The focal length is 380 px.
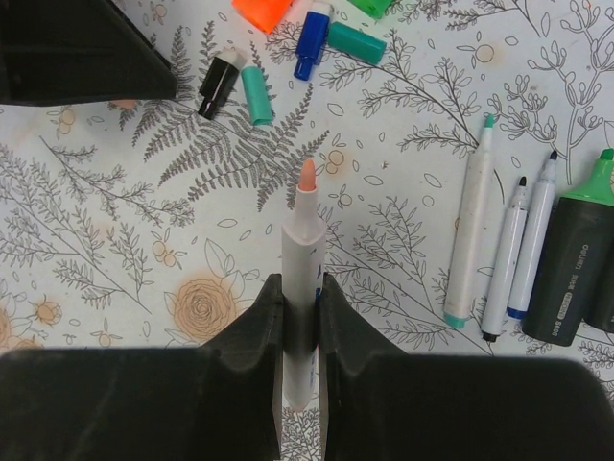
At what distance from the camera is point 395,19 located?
0.659ft

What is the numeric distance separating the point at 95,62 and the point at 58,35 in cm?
1.7

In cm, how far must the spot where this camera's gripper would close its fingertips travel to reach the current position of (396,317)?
8.9

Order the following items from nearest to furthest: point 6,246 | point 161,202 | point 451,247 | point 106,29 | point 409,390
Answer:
point 409,390 < point 106,29 < point 451,247 < point 161,202 < point 6,246

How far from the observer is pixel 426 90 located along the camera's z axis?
20.1 centimetres

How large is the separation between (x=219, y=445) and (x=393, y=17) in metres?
0.217

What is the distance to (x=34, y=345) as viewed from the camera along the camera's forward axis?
0.866ft

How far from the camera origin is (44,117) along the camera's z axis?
246mm

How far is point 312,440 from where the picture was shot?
0.231 metres

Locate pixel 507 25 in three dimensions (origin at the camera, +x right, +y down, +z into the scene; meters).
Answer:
(0.103, -0.107, 0.191)

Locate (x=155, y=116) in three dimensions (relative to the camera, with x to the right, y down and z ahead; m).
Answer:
(-0.094, -0.073, 0.232)

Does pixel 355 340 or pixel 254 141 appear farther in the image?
pixel 254 141

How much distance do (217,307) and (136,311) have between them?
2.25 inches

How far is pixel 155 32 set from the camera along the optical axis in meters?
0.227

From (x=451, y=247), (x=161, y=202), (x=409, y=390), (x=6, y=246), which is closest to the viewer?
(x=409, y=390)

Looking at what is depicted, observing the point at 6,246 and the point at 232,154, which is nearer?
the point at 232,154

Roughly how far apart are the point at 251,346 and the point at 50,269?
241 mm

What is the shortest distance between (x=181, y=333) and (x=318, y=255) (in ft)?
0.559

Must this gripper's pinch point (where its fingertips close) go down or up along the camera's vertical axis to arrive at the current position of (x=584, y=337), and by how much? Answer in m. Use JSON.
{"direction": "down", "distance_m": 0.035}

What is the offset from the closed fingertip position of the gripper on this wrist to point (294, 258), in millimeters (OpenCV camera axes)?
(-2, -13, -46)

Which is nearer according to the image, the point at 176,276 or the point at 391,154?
the point at 391,154

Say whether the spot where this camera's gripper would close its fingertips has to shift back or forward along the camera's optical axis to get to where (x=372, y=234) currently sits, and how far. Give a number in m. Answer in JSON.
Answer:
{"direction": "forward", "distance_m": 0.064}

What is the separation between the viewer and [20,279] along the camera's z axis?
0.856 ft

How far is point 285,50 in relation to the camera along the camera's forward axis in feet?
0.699

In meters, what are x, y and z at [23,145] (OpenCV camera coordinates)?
(-0.191, -0.060, 0.251)

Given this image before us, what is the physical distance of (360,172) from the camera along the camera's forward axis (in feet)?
0.694

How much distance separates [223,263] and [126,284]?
0.070 meters
